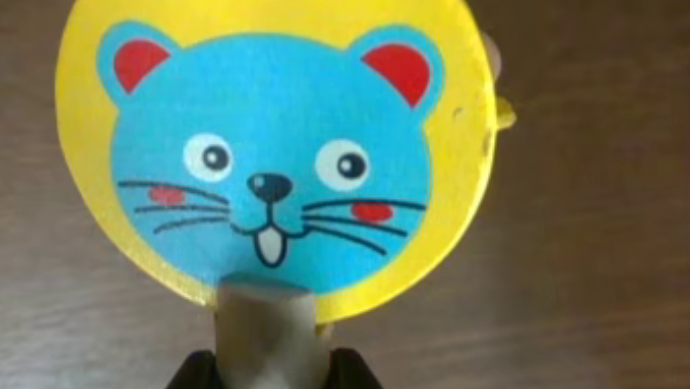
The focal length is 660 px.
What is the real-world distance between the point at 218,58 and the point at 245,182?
1.5cm

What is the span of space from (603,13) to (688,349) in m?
0.105

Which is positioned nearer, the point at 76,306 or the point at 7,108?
the point at 7,108

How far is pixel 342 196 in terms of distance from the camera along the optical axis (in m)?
0.076

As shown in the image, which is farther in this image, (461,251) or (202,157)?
(461,251)

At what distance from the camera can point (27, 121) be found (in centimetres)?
17.9

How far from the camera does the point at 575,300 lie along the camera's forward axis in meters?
0.201

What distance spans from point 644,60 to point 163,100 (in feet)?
0.470

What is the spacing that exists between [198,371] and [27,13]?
128 millimetres

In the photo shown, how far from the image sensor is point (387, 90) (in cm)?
7.1

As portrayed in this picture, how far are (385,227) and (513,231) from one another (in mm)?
123

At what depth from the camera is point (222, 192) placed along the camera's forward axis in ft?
0.252

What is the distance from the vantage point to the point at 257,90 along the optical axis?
0.235 feet

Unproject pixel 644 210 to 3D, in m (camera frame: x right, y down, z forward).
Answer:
(0.082, 0.004, 0.191)

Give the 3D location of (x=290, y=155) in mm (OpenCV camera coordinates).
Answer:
(-6, -4, 75)

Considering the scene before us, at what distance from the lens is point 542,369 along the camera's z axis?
21.0cm

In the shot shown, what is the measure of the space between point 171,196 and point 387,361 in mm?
145

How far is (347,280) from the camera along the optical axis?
81mm

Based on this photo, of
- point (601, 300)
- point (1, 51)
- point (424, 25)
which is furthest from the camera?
point (601, 300)

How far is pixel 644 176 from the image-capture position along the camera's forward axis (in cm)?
18.7

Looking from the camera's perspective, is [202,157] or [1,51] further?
[1,51]

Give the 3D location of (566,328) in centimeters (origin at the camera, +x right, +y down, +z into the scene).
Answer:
(6.5, 3.9, 20.5)

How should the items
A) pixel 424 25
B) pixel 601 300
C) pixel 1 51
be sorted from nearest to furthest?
pixel 424 25 → pixel 1 51 → pixel 601 300
